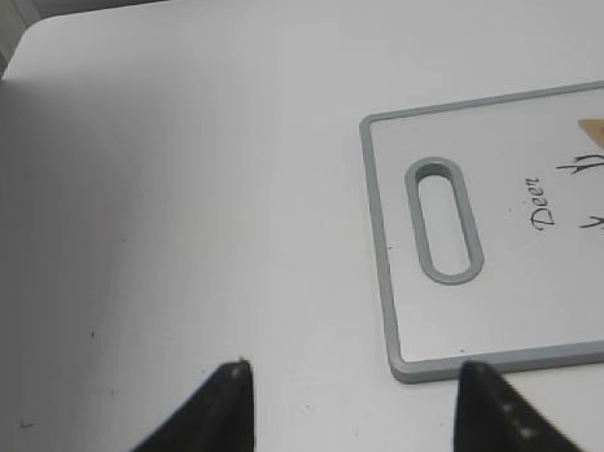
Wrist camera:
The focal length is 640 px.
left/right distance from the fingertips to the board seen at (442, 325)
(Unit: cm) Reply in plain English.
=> Seen from the wrist camera, the board seen at (442, 325) is offset from the fingertips by 5.6 centimetres right.
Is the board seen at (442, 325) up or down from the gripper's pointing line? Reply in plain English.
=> In gripper coordinates, the vertical direction toward the board seen at (442, 325) is down.
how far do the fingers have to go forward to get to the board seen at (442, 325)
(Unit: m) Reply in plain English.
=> The remaining forward travel before the fingers are even with the board seen at (442, 325) is 0.229 metres.
